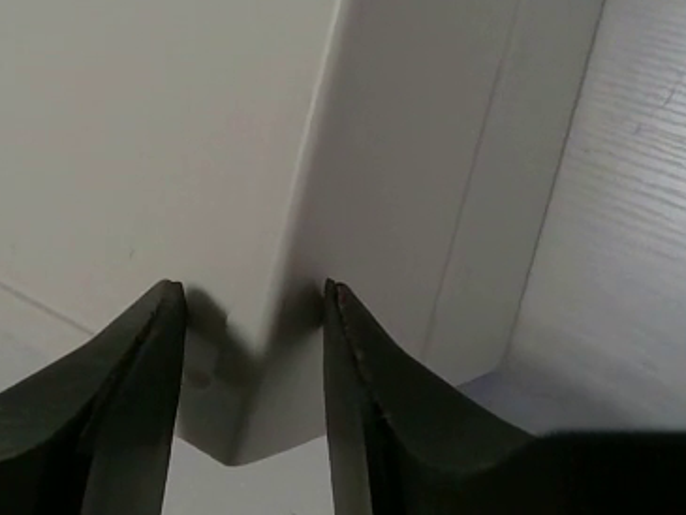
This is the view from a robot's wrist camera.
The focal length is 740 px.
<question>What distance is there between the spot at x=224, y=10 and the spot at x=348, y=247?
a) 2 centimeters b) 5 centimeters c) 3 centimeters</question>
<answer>b</answer>
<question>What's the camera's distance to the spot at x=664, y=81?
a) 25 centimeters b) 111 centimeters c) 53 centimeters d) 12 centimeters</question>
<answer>a</answer>
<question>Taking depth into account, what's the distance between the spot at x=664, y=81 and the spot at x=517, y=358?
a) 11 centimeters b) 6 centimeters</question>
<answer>a</answer>
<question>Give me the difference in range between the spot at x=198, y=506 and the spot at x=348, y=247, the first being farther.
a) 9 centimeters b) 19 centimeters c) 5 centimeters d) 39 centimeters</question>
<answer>b</answer>
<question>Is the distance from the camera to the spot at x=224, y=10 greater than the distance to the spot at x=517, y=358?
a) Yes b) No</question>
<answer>b</answer>
